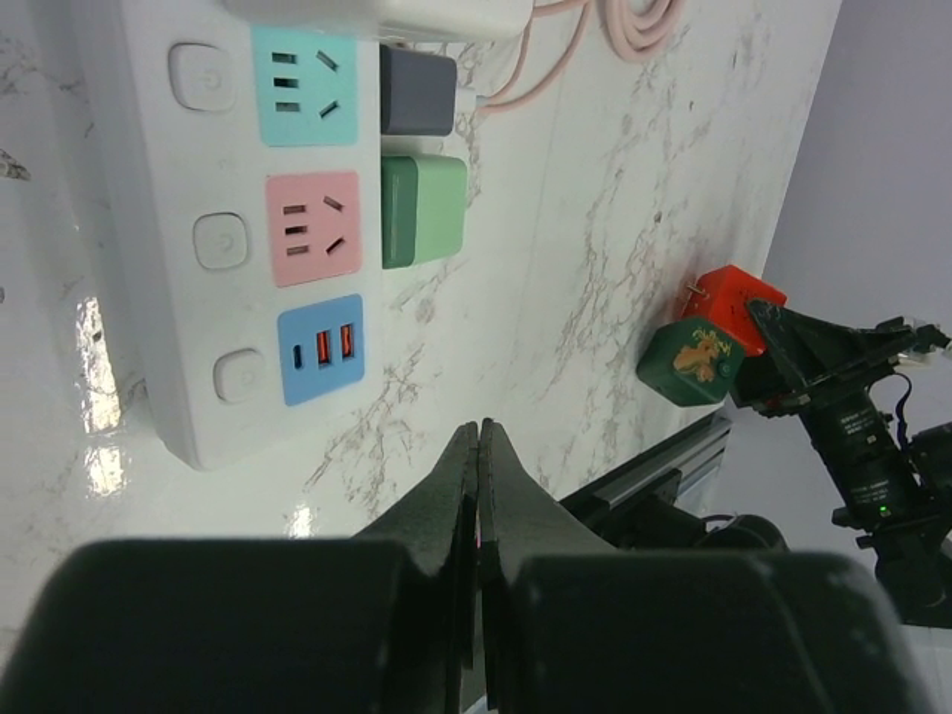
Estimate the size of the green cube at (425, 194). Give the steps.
True size ≈ 3.9 cm
Endpoints: (425, 156), (425, 261)
Size in the image = 261 − 156 = 105 px
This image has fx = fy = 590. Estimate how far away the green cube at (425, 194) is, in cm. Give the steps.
Depth = focal length × true size ÷ size in the image = 590 × 3.9 ÷ 105 = 21.9 cm
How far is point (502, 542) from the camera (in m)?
0.075
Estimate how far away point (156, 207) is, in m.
0.148
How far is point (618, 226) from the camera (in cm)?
40.1
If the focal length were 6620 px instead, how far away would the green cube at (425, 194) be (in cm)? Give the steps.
Depth = focal length × true size ÷ size in the image = 6620 × 3.9 ÷ 105 = 245.9 cm
